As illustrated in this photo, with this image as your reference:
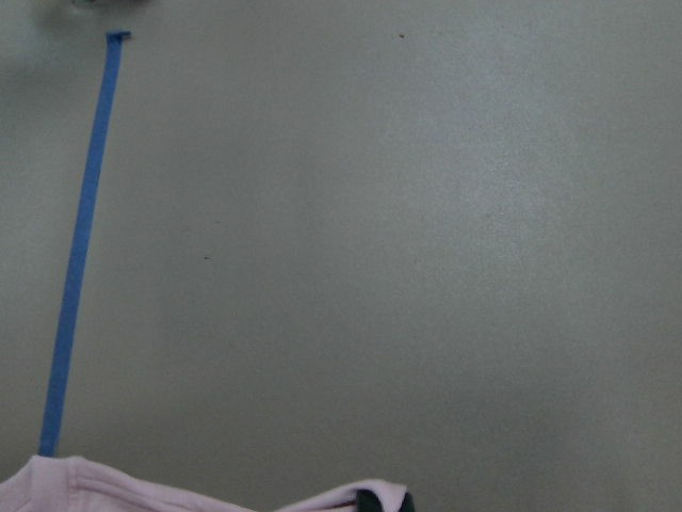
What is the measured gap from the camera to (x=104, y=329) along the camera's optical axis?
0.260 meters

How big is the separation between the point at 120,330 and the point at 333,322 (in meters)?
0.112

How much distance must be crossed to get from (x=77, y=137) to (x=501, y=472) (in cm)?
30.1

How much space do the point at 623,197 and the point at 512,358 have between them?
104 mm

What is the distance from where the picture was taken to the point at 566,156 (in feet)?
0.868

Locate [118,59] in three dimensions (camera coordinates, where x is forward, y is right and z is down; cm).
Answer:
(32.1, -14.6, -12.7)

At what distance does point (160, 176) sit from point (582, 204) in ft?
0.766

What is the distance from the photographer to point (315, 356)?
9.59 inches

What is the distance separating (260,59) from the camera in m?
0.309

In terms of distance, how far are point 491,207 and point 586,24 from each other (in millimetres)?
135

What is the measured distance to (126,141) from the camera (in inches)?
11.77

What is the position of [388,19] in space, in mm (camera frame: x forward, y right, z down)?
(309, 29, -147)

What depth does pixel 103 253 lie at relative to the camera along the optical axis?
27.5 cm

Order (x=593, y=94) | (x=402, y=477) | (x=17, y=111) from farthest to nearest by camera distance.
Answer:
(x=17, y=111) → (x=593, y=94) → (x=402, y=477)

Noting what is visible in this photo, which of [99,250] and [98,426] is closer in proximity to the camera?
[98,426]

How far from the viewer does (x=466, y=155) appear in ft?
0.889

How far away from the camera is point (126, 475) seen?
0.233 meters

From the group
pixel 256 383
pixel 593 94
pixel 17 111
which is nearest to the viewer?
pixel 256 383

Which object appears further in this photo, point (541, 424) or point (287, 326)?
point (287, 326)

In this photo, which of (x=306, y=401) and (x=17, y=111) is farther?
(x=17, y=111)

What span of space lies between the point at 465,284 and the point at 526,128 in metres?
0.097

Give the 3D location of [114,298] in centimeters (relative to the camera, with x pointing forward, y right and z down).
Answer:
(26.5, -12.3, 2.4)

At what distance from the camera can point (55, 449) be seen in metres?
0.242
